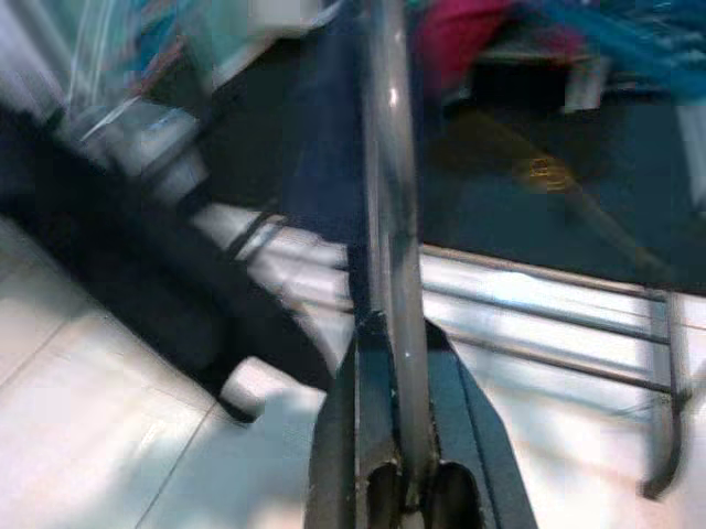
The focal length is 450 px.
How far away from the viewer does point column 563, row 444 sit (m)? Roughly 0.872 metres.
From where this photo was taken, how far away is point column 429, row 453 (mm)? It's about 68 millimetres away.
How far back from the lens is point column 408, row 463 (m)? Somewhere near 0.068 metres.
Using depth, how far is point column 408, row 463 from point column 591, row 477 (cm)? Approximately 95.7 centimetres.
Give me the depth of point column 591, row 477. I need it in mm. Depth: 833 millimetres.
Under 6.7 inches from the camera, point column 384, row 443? Yes
